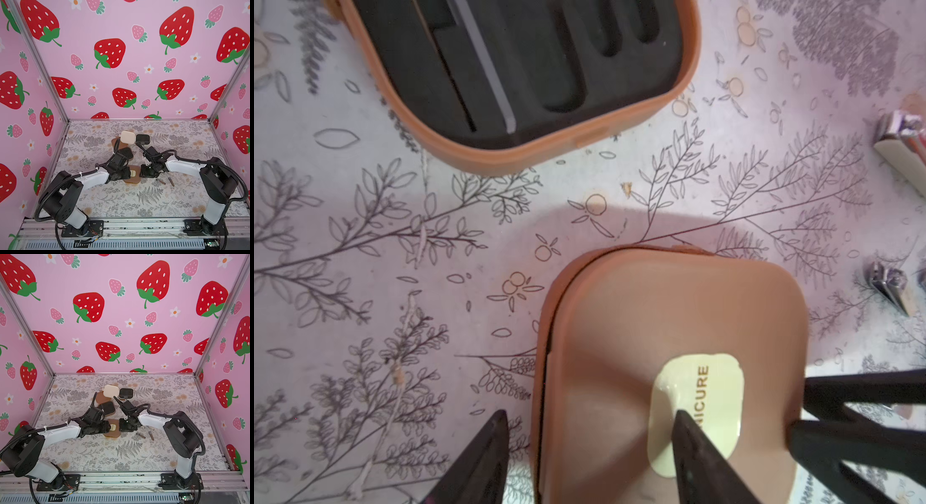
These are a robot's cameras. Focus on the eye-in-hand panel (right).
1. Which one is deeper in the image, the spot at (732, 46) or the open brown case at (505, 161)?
The spot at (732, 46)
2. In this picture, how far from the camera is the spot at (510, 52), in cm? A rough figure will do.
~8 centimetres
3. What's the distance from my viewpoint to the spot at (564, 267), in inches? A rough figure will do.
~4 inches
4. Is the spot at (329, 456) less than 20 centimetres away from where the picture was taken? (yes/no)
Yes
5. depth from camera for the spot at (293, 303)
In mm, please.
~77 millimetres
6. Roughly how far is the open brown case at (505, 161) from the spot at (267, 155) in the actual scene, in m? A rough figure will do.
~0.06 metres
